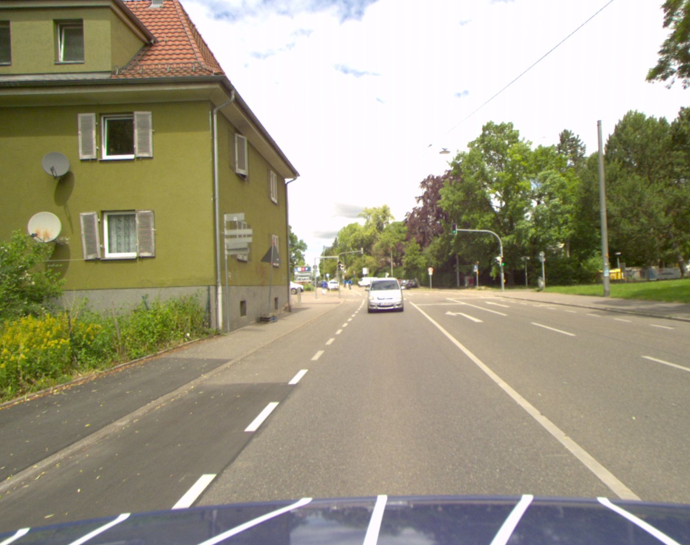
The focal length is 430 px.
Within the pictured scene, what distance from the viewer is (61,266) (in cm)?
1257

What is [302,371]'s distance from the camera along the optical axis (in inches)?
316

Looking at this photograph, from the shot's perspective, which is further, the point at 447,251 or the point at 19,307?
the point at 447,251

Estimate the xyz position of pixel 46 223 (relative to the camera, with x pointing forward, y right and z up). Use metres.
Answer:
(12.21, -7.82, 1.28)

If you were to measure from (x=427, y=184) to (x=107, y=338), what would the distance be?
7449 centimetres

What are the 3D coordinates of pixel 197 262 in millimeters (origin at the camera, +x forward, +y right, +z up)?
(12215, -3966, 275)

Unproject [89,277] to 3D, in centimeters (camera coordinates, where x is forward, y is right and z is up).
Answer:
(1248, -691, -15)

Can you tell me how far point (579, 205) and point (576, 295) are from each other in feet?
56.4

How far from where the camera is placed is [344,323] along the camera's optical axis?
16229 mm

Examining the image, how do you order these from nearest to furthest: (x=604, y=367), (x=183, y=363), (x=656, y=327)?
1. (x=604, y=367)
2. (x=183, y=363)
3. (x=656, y=327)

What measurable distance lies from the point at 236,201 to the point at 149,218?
8.98ft

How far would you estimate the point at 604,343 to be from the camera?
9.39 m

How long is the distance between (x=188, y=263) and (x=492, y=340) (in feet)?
27.6

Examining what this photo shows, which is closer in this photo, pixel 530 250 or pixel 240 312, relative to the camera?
pixel 240 312

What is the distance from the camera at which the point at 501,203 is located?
45.6 m

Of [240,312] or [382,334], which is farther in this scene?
[240,312]

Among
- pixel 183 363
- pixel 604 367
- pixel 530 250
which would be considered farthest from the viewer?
pixel 530 250

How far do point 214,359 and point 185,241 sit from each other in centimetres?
418

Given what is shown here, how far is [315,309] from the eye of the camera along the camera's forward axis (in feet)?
78.9

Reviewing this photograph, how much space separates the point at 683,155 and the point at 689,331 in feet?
102

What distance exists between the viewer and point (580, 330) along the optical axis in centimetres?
1179

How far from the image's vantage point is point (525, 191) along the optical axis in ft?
158

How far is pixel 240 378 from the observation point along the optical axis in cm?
778
